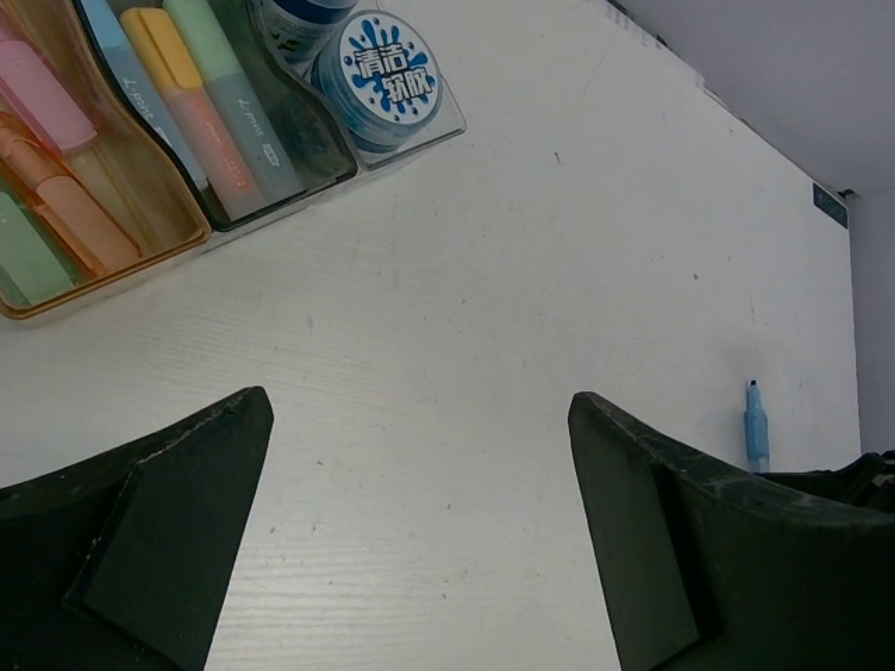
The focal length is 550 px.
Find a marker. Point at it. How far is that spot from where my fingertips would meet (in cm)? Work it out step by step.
Where the fingertips would meet: pixel (417, 402), depth ≈ 14.9 cm
Marker: pixel (228, 87), depth ≈ 28.6 cm
Forward = object depth - fingertip depth = 28.6 - 14.9 = 13.7 cm
Right of the fingertips ≈ -10.4 cm
Down from the fingertips ≈ -15.0 cm
Straight-line distance = √(forward² + right² + down²) = √(13.7² + (-10.4)² + (-15.0)²) = 22.8 cm
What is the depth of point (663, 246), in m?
0.522
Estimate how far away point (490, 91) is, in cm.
41.8
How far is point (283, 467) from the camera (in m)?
0.301
